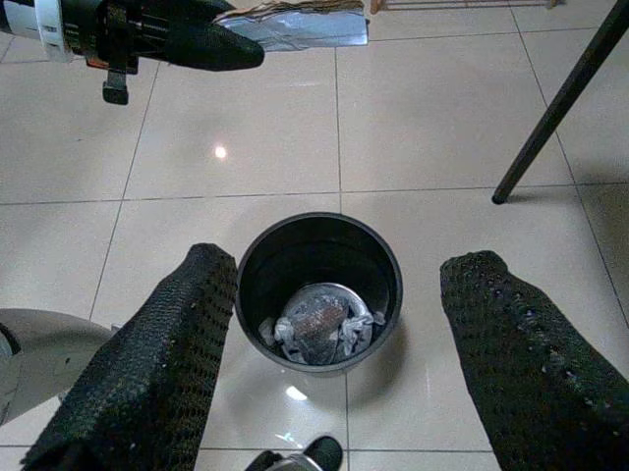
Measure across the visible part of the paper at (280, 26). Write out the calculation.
Physical size ≈ 9.4 cm
Endpoints: (228, 29), (366, 22)
Apparent size = √((366 − 228)² + (29 − 22)²) = 138 px
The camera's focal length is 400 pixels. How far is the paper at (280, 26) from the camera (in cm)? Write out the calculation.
Distance from the camera = focal length × physical size / apparent size = 400 × 9.4 / 138 = 27.2 cm
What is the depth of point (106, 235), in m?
0.936
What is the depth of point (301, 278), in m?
0.780
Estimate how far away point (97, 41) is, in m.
0.259
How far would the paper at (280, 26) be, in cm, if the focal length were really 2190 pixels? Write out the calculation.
Distance from the camera = focal length × physical size / apparent size = 2190 × 9.4 / 138 = 149.2 cm
